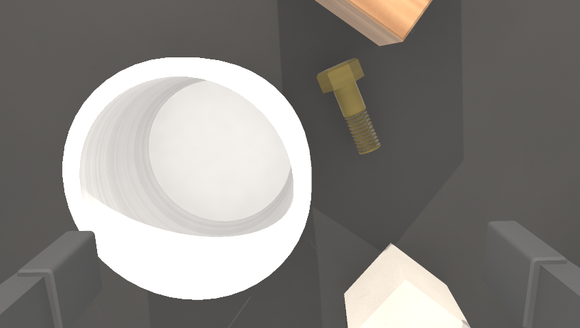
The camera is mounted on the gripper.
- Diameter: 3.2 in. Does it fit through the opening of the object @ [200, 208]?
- no
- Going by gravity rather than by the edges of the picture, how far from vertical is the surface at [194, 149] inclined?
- 90 deg
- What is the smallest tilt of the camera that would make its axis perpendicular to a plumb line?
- 76 deg
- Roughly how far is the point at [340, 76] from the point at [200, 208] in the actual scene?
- 2.7 in
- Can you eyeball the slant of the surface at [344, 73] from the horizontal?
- 0 deg
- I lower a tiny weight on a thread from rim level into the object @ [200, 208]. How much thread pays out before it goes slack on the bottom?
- 1.6 in
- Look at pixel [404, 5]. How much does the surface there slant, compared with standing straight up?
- 90 deg
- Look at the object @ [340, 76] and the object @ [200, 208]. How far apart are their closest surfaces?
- 0.4 in
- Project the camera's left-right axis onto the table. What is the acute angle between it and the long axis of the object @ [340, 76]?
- 66 deg
